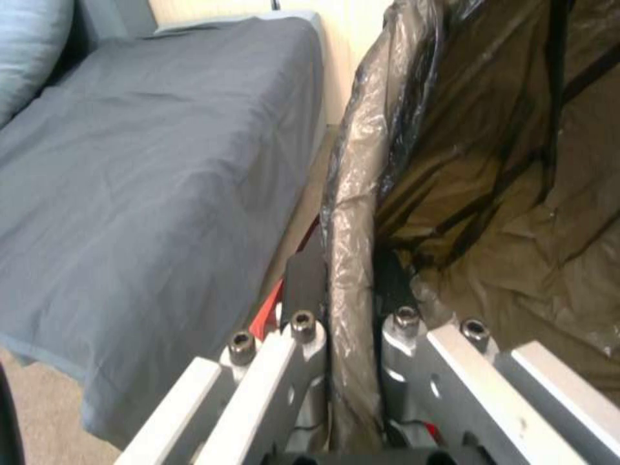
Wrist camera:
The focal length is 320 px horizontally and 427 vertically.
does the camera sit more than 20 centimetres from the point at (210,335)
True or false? True.
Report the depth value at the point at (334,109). 100.5 centimetres.
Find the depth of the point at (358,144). 11.0 centimetres.
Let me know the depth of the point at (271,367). 8.3 centimetres.
